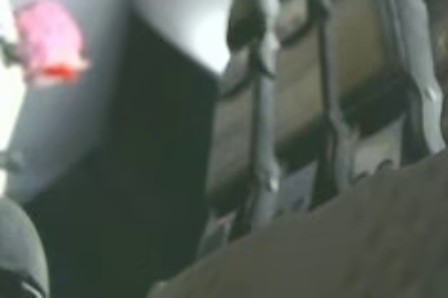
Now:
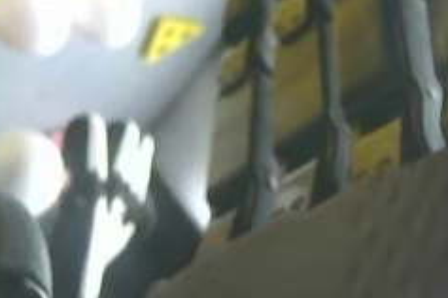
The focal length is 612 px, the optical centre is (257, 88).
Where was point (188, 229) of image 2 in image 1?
[202, 75]
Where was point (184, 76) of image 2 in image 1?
out of view
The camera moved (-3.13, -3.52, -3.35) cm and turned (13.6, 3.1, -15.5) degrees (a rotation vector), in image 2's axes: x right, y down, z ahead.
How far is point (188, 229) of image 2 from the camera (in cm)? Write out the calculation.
In image 1: (202, 75)
Lens distortion: small
Without the rotation = (202, 75) rotated by (-13.6, -3.1, 15.5) degrees = (153, 202)
Disparity in x = 153 - 188 = -35 px
Pixels from centre = 153 - 257 = -104 px
Depth = (focal length · move right - pixels from centre · move ahead) / disparity = (612 · (-3.13) - (-104) · (-3.35)) / (-35) = (-1915.56 - 348.4) / (-35) = -2263.96 / (-35) = 64.7 cm
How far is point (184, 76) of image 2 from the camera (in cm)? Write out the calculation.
In image 1: out of view, so can't triangulate
Depth by eye ≈ 55.1 cm
